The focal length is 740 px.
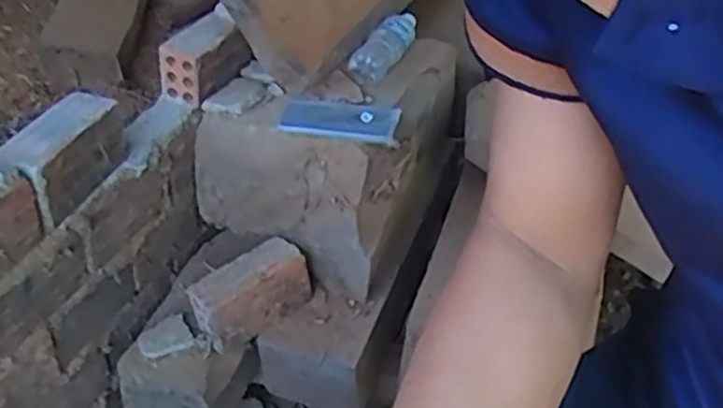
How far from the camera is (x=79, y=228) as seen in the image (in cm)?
93.2

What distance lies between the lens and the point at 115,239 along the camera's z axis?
1.020 metres

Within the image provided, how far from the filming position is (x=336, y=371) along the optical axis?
1.073 metres

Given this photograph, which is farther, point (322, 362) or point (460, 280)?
point (322, 362)

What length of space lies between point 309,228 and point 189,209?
20.8 centimetres

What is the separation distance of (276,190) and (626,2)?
3.127 ft

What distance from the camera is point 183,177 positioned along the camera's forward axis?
45.05 inches

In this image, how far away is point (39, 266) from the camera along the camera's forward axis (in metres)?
0.885

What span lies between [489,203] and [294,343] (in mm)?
796

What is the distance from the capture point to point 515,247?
0.359 meters

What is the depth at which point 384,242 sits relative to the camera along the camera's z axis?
1.142 metres

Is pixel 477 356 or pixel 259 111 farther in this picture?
pixel 259 111

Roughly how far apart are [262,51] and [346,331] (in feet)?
1.410

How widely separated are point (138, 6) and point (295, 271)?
1279mm

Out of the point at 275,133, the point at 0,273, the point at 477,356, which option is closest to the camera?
the point at 477,356

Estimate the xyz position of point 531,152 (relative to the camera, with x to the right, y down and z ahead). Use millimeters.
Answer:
(75, -23, 328)

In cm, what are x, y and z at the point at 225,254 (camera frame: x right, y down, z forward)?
(-22.6, 8.3, 123.2)

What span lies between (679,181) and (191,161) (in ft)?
3.221

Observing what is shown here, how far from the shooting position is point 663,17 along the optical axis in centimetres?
19.9

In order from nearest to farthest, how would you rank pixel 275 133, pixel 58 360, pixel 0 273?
1. pixel 0 273
2. pixel 58 360
3. pixel 275 133

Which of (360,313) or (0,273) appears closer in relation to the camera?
(0,273)

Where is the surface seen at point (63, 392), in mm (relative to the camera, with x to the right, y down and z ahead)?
(-409, 259, 1017)

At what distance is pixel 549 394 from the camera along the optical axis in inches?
13.76
